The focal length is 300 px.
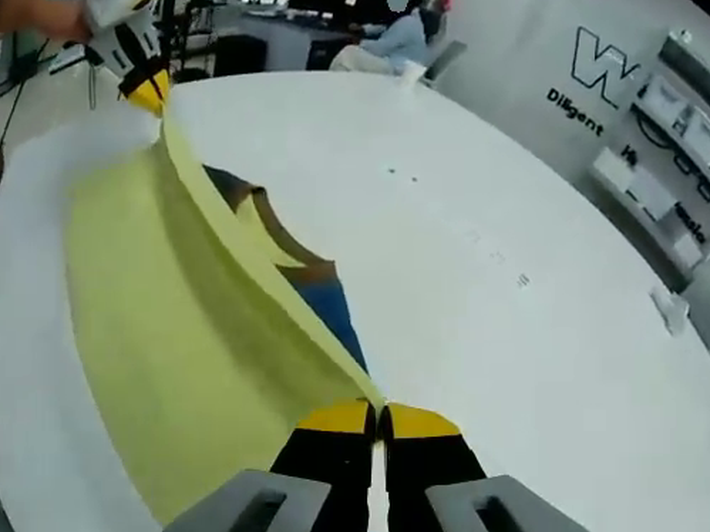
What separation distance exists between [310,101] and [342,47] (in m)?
1.77

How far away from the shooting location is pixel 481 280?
0.31 metres

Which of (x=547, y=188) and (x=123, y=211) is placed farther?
(x=547, y=188)

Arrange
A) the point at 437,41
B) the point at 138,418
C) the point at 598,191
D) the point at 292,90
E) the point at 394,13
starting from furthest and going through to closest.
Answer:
1. the point at 437,41
2. the point at 598,191
3. the point at 394,13
4. the point at 292,90
5. the point at 138,418

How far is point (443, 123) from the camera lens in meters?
0.63

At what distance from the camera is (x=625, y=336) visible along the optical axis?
0.32 m

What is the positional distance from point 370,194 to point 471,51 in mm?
2426

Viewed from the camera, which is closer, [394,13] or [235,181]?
[235,181]

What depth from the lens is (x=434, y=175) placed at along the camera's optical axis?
1.412 ft

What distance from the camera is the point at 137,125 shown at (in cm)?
34.6

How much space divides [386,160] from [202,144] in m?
0.26

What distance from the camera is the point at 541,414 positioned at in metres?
0.21

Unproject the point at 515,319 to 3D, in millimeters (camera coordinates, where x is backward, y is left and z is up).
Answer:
(-281, -168, -57)

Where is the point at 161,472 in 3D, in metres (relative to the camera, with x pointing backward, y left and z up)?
(-0.121, 0.119, -0.124)

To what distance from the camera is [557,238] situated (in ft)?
1.40

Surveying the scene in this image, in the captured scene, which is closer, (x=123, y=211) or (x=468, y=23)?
(x=123, y=211)

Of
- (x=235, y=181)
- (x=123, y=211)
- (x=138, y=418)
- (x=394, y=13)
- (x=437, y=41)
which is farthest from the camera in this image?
(x=437, y=41)

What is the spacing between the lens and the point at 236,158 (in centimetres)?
33.8

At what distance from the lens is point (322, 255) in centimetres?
27.1

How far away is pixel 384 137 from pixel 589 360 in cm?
45.5

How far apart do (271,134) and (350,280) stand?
0.887 feet

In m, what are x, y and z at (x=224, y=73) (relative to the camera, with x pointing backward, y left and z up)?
(-2.105, 1.200, 1.708)

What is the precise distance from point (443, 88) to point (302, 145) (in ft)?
7.92
